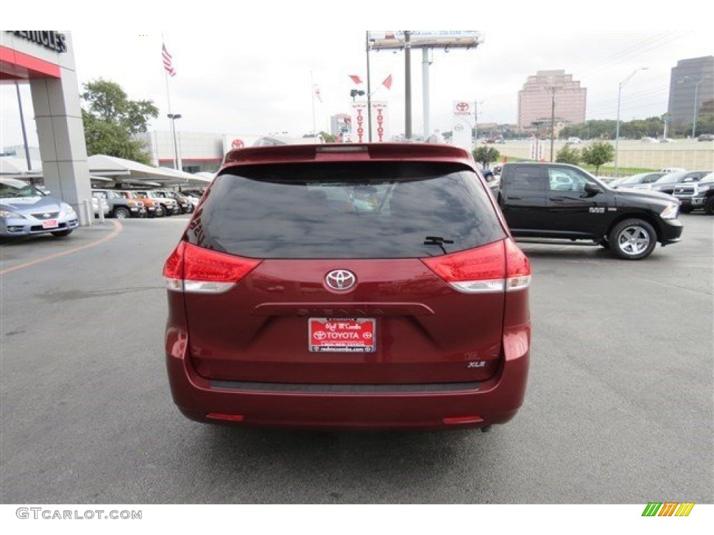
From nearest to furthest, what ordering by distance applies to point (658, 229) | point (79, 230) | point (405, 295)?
point (405, 295) < point (658, 229) < point (79, 230)

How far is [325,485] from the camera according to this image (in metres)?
2.82

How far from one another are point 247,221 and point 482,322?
1.27 meters

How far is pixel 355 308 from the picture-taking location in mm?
2455

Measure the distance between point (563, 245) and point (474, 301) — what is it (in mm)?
10308

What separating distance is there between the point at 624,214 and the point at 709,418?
7085 mm

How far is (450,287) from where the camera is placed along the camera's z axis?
8.11 feet

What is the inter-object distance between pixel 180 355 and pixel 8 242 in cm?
1314

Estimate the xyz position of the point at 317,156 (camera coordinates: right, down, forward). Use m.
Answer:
(-0.21, -0.58, 2.71)

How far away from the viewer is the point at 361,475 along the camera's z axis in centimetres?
292

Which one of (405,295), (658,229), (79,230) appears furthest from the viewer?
(79,230)

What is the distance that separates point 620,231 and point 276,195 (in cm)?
901

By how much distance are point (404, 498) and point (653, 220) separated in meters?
9.05

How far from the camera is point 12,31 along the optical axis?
1383 centimetres

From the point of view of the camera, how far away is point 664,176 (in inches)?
880

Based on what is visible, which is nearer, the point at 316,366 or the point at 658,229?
the point at 316,366

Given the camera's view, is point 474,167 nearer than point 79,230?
Yes

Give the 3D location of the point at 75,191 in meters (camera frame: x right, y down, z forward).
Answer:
(-9.44, -2.56, 17.36)

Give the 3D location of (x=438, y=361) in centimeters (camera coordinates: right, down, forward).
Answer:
(40, 46, 253)

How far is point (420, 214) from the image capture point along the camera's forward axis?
2.58m

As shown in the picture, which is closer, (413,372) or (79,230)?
(413,372)

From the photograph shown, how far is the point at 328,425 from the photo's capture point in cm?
256

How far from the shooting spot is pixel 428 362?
99.2 inches
